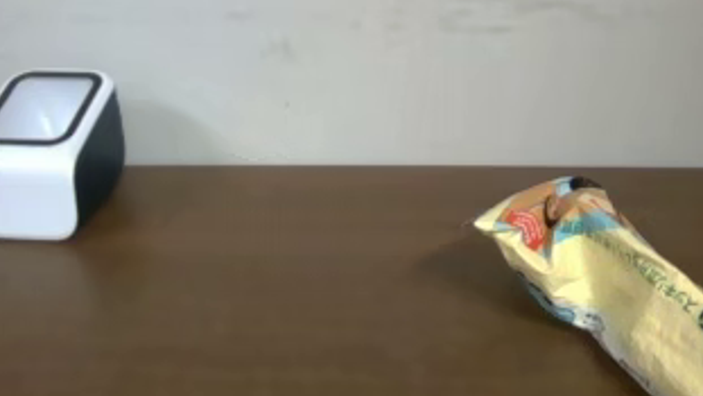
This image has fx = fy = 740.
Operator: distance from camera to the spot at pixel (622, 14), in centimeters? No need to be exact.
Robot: It's 58 cm away.
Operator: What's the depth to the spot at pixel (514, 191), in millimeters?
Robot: 595 mm, roughly.
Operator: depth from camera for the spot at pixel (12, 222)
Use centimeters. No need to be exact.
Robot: That's 52 cm.
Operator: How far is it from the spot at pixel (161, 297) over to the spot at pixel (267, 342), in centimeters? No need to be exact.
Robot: Estimated: 9 cm.
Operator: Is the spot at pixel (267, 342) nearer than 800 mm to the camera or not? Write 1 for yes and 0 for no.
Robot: 1
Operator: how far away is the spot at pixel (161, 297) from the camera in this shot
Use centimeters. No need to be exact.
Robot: About 46 cm from the camera.
